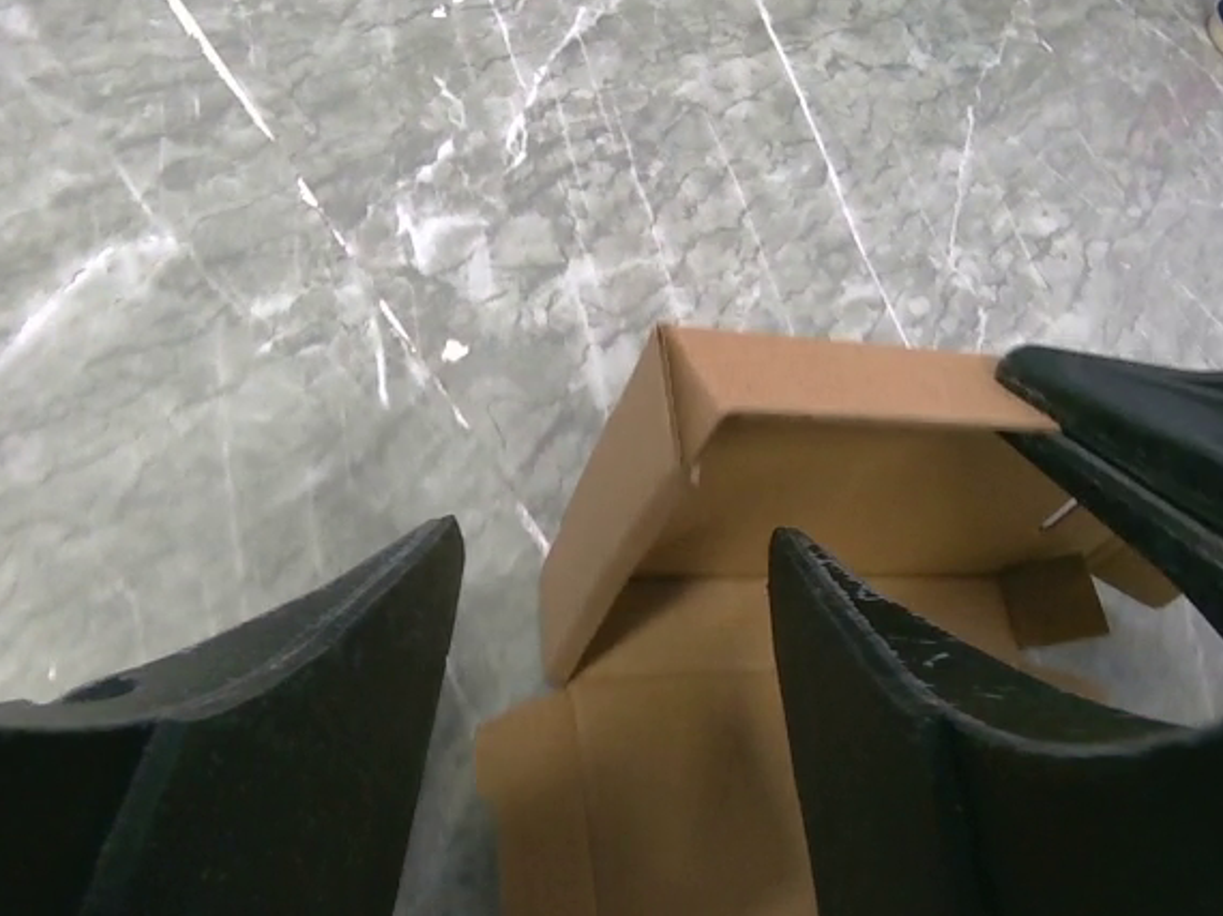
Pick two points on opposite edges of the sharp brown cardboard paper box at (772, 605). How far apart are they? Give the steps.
Actual span ≈ 12.9 cm
Edge pixels: (502, 880), (995, 380)
Span in the image = sqrt((995 - 502)^2 + (880 - 380)^2) = 702 px
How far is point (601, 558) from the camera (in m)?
0.146
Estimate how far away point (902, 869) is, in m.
0.070
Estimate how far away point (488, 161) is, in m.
0.237
